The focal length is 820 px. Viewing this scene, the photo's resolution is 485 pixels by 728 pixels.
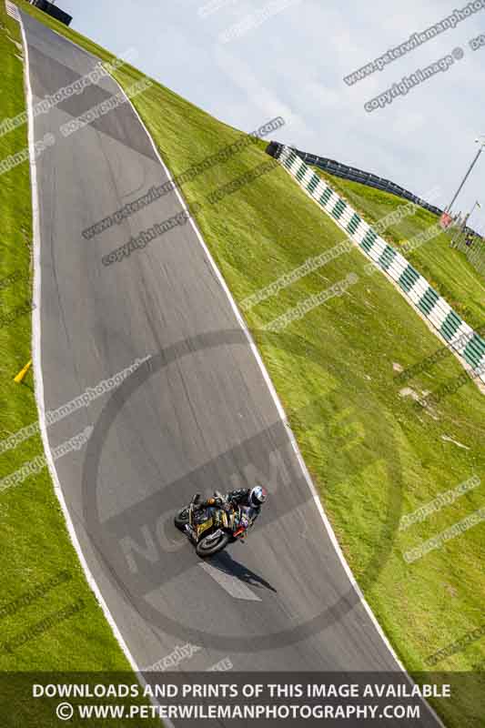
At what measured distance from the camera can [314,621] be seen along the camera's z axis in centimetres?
1555

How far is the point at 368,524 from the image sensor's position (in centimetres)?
2064

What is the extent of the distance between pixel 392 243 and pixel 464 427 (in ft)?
65.4

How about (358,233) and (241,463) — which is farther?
(358,233)

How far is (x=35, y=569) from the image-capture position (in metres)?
12.3

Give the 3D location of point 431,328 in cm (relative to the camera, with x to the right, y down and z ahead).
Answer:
(889, -169, 3844)

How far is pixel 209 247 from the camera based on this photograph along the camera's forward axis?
31344mm

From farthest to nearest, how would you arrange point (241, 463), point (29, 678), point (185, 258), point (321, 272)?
point (321, 272) > point (185, 258) > point (241, 463) > point (29, 678)

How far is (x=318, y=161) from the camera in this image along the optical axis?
72.4 m

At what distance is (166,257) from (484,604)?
1485 centimetres

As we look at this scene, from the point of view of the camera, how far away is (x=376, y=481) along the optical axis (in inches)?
906

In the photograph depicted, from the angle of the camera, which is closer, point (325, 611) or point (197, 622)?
point (197, 622)

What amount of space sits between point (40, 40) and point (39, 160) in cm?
2357

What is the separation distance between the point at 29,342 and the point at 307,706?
9.52 m

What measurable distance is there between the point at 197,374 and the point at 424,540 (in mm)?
7471

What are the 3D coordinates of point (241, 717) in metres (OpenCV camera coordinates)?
(-0.01, 5.18, 12.00)

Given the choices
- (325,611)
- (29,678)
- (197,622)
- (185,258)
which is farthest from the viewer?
(185,258)

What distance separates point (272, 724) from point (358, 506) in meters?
9.40

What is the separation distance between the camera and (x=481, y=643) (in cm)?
1908

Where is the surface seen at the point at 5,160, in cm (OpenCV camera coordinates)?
(-767, -657, 2645)

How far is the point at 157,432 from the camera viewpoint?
17750 millimetres

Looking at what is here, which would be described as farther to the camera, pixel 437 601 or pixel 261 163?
pixel 261 163

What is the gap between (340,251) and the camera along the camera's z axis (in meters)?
42.3
